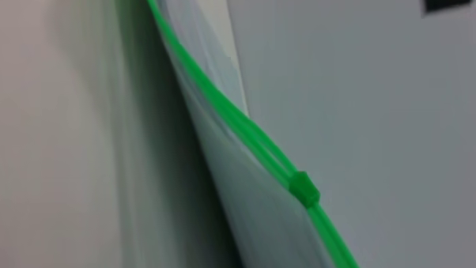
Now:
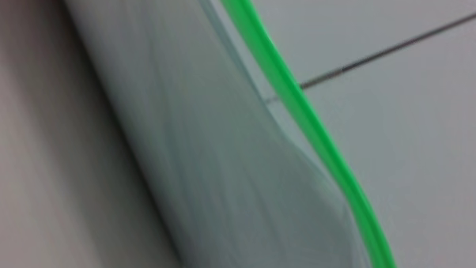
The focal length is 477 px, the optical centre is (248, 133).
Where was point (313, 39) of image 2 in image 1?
[467, 260]
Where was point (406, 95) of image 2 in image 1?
out of view
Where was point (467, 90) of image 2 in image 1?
out of view
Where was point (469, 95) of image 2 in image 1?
out of view
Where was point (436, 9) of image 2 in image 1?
out of view
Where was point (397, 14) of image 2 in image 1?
out of view
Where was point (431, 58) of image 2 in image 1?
out of view
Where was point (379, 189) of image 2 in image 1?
out of view
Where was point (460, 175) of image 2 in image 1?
out of view
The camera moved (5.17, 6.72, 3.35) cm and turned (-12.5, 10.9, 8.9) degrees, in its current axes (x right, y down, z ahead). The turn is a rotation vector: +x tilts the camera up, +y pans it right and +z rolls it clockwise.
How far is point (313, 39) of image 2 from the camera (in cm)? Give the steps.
In image 1: (467, 260)
Lens distortion: small
Without the rotation = (467, 260) rotated by (12.5, -10.9, -8.9) degrees = (368, 123)
Shift in y = 123 − 39 = 84 px
Pixels from centre = 123 − 133 = -10 px
Depth = (focal length × move down − pixels from centre × move ahead) / shift = (477 × 6.72 − (-10) × 3.35) / 84 = (3205.44 − (-33.5)) / 84 = 3238.94 / 84 = 38.6 cm
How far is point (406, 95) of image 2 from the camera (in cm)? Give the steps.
In image 1: out of view, so can't triangulate
Depth ≈ 37.8 cm
